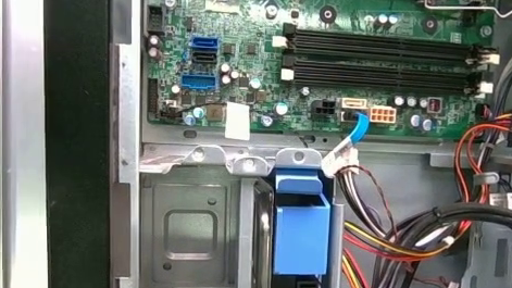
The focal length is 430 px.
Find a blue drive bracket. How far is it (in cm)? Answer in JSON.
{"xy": [301, 207], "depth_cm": 16.3}
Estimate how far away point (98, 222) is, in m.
0.136
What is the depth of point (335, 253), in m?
0.174
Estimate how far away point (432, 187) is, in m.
0.333
